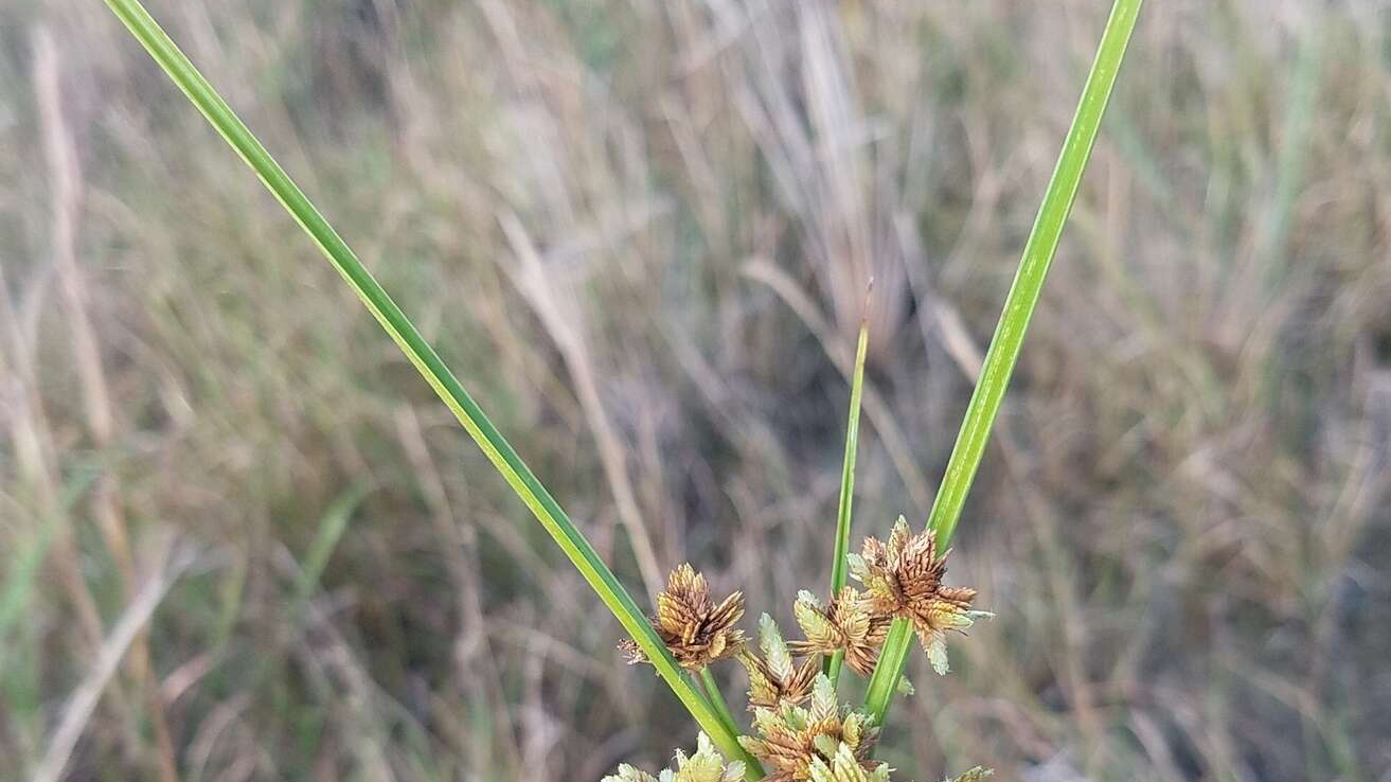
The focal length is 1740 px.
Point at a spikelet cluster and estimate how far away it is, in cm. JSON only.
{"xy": [812, 738], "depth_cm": 19.5}
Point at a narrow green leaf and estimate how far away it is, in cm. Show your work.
Location: (846, 477)
Opposite edges: (830, 676), (869, 303)
Size in pixels = sqrt((869 - 830)**2 + (676 - 303)**2) = 375 px
Actual size ~ 4.1 cm
Depth = focal length * actual size / size in pixels = 1740 * 4.1 / 375 = 19.0 cm
